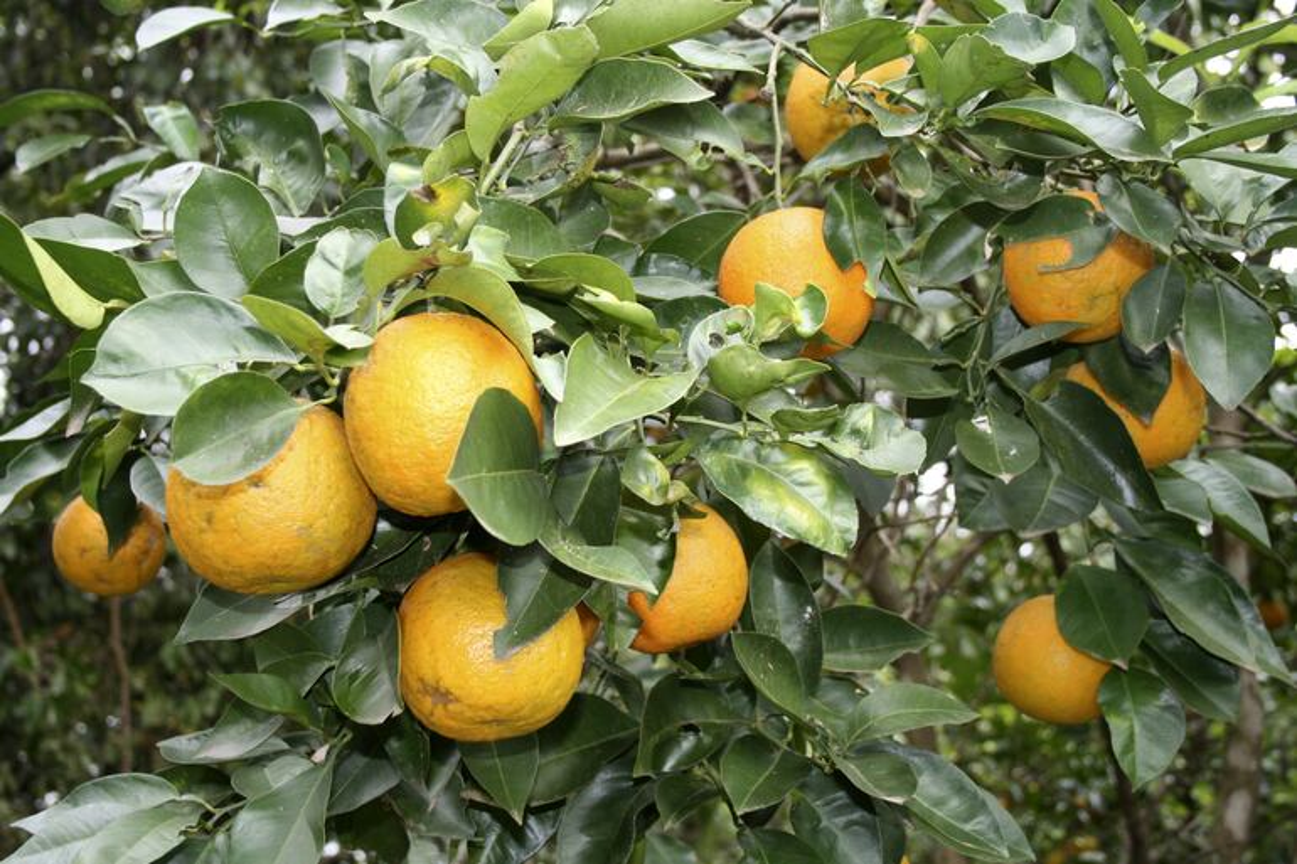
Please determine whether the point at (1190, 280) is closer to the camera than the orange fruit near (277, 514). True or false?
false
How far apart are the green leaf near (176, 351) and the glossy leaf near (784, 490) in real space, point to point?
approximately 25.3 centimetres
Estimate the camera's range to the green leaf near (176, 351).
approximately 77.9 centimetres
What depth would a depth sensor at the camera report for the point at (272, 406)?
approximately 78.3 centimetres
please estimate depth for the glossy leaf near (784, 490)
approximately 83.6 centimetres
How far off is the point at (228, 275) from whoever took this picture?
approximately 86.3 centimetres
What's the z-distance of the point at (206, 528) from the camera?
approximately 79.9 centimetres
